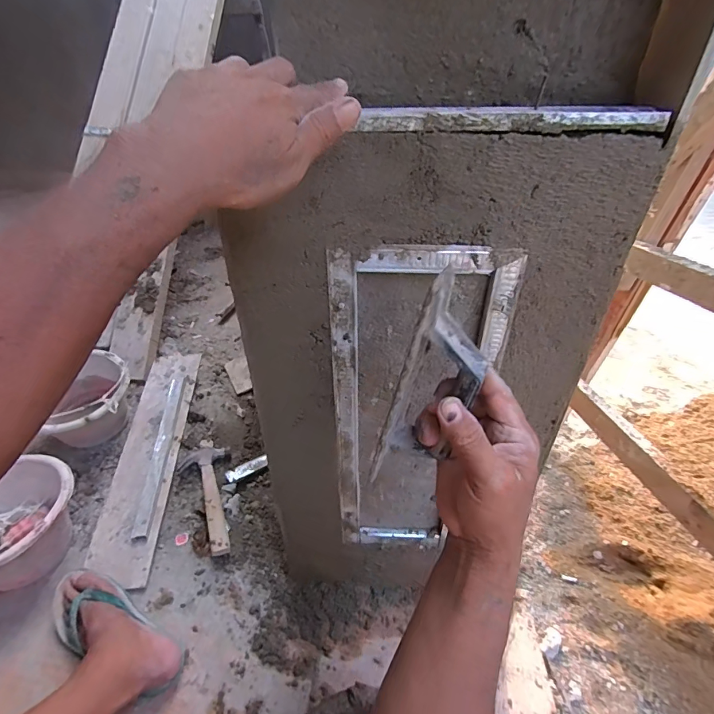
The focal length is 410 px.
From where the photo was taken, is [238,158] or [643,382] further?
[643,382]

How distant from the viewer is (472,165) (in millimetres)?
373

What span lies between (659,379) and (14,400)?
80.67 inches

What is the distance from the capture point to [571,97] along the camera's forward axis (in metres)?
0.396

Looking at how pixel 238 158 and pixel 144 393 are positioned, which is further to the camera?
pixel 144 393

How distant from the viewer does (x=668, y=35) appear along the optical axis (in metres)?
0.355

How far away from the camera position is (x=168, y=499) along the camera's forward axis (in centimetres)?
90.0

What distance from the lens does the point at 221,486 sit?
3.020ft

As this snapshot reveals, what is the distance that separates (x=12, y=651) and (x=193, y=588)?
0.991 ft

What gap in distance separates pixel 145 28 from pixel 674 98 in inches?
70.08

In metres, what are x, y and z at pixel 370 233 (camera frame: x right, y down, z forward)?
(0.013, -0.122, 0.407)

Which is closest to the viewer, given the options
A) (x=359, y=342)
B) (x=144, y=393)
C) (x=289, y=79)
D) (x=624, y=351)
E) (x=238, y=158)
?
(x=238, y=158)

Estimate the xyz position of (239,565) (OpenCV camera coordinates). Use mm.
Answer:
(-238, 422, 815)

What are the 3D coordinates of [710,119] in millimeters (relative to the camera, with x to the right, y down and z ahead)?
(550, -370, 649)

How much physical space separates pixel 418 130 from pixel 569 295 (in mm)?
232

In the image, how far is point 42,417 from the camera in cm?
23.3

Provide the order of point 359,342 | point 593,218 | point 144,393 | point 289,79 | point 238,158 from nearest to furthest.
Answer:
point 238,158 < point 289,79 < point 593,218 < point 359,342 < point 144,393

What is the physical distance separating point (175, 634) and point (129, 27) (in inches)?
73.78

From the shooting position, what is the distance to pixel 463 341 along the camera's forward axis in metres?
0.318

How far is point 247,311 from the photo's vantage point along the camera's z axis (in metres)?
0.461

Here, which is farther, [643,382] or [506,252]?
[643,382]

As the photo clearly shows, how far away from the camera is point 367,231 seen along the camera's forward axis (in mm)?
406

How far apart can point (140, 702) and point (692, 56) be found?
3.454 feet
